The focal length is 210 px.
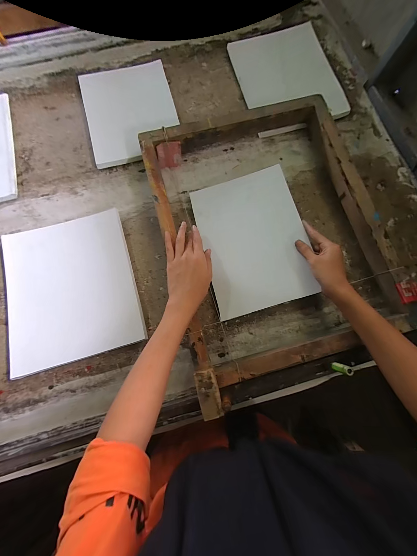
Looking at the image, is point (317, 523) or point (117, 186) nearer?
point (117, 186)

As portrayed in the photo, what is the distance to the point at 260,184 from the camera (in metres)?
0.43

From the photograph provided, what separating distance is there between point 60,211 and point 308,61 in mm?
678

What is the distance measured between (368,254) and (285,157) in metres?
0.27

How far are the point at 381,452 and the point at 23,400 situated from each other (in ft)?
4.25

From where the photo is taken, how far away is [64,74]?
540 millimetres

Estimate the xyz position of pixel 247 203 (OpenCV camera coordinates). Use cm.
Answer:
(8.0, -15.2, 43.8)

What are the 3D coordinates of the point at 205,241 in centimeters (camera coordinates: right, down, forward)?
(-0.6, -7.3, 42.8)

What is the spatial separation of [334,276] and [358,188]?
0.20 m

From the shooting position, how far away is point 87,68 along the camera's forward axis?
0.55 m

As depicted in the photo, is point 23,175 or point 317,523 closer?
point 23,175

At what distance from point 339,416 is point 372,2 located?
1.67 metres

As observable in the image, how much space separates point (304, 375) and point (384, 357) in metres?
0.12

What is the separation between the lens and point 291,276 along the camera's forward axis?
39.6 cm

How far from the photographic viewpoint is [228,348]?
398mm

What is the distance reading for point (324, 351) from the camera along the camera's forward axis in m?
0.35

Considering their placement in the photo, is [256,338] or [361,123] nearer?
[256,338]

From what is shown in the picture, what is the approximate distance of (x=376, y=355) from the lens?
1.030ft

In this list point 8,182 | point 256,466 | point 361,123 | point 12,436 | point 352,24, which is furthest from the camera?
point 352,24

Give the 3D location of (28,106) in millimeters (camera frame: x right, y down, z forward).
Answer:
(-437, -418, 521)

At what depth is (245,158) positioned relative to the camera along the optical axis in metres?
0.48

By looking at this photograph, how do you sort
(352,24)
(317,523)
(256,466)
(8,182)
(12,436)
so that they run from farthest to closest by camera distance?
(352,24)
(317,523)
(8,182)
(12,436)
(256,466)

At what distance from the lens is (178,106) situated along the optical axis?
516 mm
